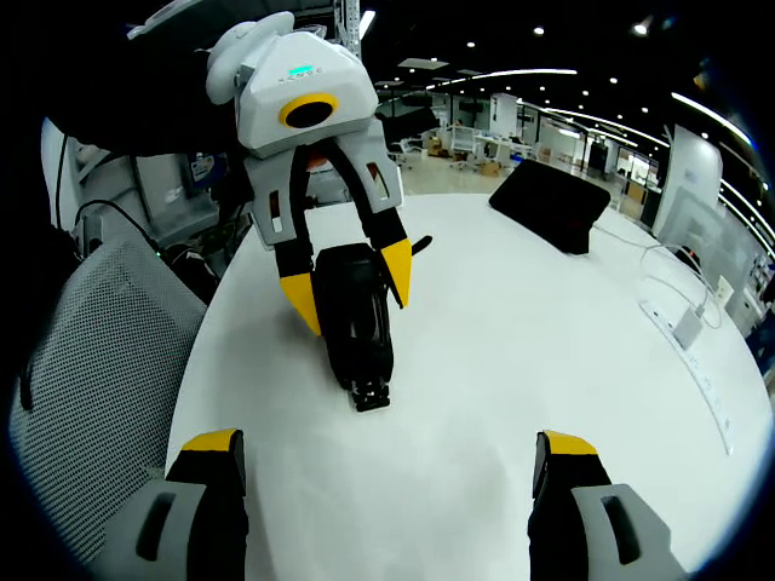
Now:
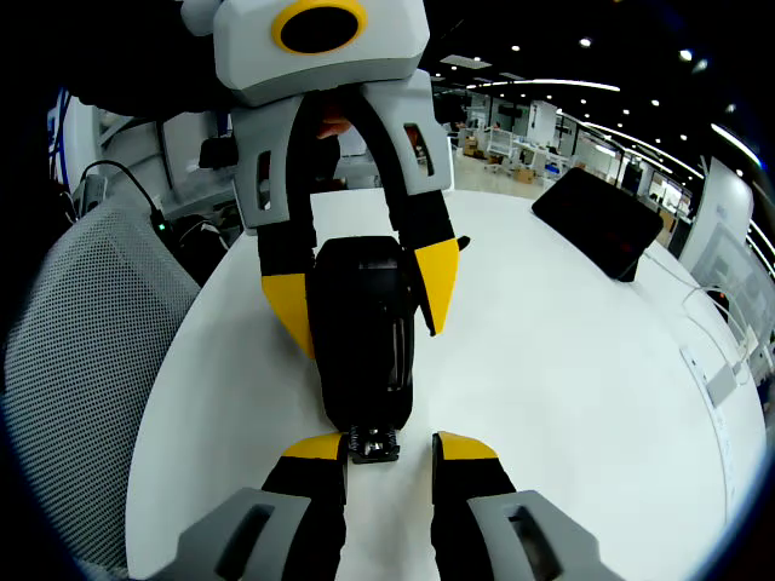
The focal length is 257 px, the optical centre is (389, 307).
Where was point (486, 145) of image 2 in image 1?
[449, 144]
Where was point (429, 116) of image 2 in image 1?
[383, 154]
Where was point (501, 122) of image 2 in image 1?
[463, 119]
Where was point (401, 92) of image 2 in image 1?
[363, 140]
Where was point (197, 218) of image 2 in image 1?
[182, 247]
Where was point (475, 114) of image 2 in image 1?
[436, 113]
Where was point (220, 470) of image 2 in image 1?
[250, 440]
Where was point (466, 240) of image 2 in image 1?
[429, 238]
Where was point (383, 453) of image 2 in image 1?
[377, 397]
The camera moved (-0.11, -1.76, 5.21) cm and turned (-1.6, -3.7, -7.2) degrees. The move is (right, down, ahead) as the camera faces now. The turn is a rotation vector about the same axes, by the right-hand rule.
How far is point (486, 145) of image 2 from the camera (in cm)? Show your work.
Match in image 1: (449, 144)
Lens distortion: too large to triangulate
Estimated depth ≈ 336.6 cm
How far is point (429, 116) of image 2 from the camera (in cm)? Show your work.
Match in image 1: (383, 154)
Lens distortion: too large to triangulate
Estimated depth ≈ 9.1 cm
